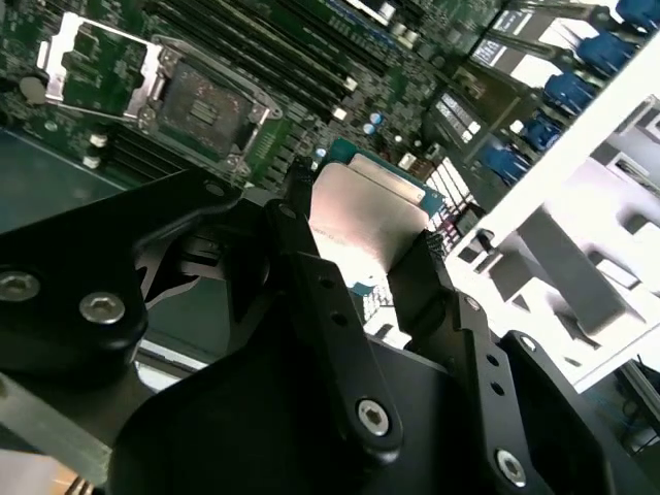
What distance is there between the spot at pixel x=22, y=44 and the spot at pixel x=421, y=89?
[A] 11 inches [B] 19 inches
=> [A]
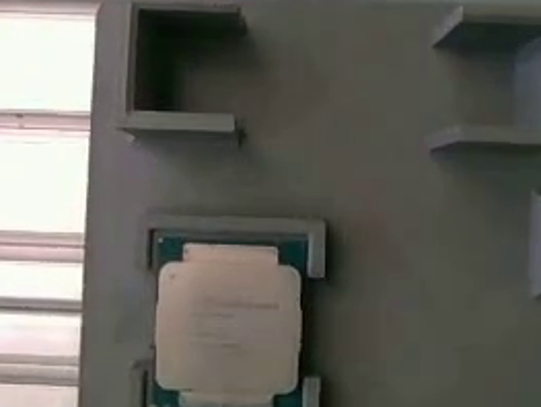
What distance is there between the spot at pixel x=369, y=109 and the spot at pixel x=465, y=243?
[A] 5 inches [B] 2 inches [C] 3 inches [D] 8 inches
=> [B]
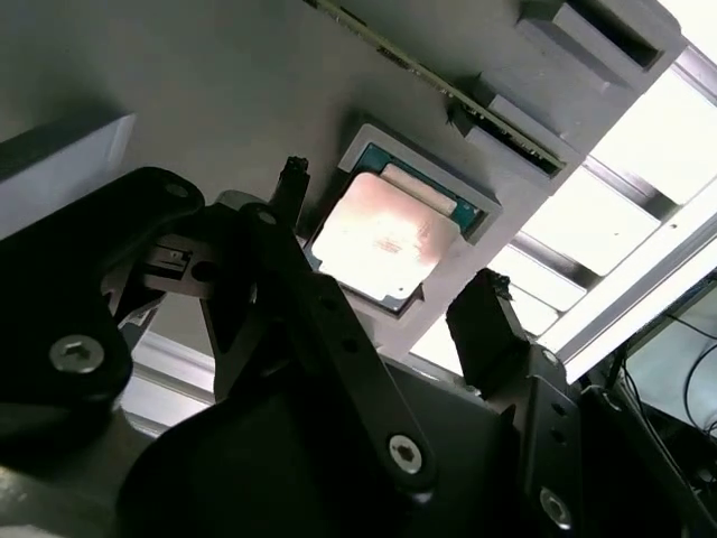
What distance is there between the spot at pixel x=379, y=243 and the spot at pixel x=539, y=483?
[A] 4 inches [B] 2 inches
=> [A]
